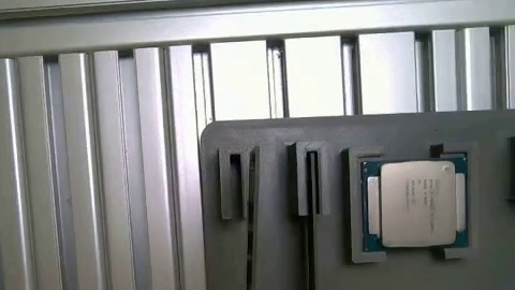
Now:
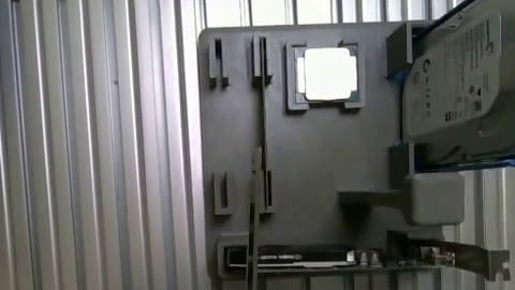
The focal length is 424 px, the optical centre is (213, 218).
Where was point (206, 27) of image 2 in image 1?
[214, 116]
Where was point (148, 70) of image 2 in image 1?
[120, 188]
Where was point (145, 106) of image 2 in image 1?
[115, 247]
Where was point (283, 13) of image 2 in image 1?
[340, 94]
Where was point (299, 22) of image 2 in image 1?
[366, 108]
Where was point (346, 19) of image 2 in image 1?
[441, 104]
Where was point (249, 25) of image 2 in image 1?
[284, 113]
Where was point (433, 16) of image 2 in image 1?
out of view
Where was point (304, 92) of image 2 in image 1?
[378, 234]
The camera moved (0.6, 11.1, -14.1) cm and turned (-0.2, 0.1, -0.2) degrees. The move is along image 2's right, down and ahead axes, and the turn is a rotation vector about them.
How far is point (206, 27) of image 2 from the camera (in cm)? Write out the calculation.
Same point in image 1: (214, 116)
Lens distortion: small
Without the rotation = (214, 116) rotated by (0.2, -0.1, 0.2) degrees = (214, 114)
Shift in y = 114 − 27 = 87 px
Pixels from centre = 114 − 218 = -104 px
Depth = (focal length × move down − pixels from centre × move ahead) ÷ shift = (424 × 11.1 − (-104) × (-14.1)) ÷ 87 = (4706.4 − 1466.4) ÷ 87 = 3240 ÷ 87 = 37.2 cm
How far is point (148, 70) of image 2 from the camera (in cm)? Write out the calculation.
Same point in image 1: (120, 188)
Lens distortion: small
Without the rotation = (120, 188) rotated by (0.2, -0.1, 0.2) degrees = (119, 186)
Shift in y = 186 − 70 = 116 px
Pixels from centre = 186 − 218 = -32 px
Depth = (focal length × move down − pixels from centre × move ahead) ÷ shift = (424 × 11.1 − (-32) × (-14.1)) ÷ 116 = (4706.4 − 451.2) ÷ 116 = 4255.2 ÷ 116 = 36.7 cm
